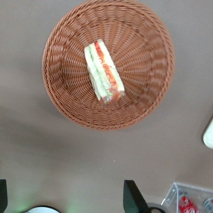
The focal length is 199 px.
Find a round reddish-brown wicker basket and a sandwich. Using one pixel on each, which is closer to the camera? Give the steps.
Round reddish-brown wicker basket: pixel (65, 96), depth ≈ 50.2 cm
Sandwich: pixel (104, 71), depth ≈ 40.6 cm
Depths: 40.6 < 50.2
Closer: sandwich
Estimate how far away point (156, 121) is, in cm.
54.4
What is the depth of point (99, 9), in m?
0.41
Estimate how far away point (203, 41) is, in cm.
45.7
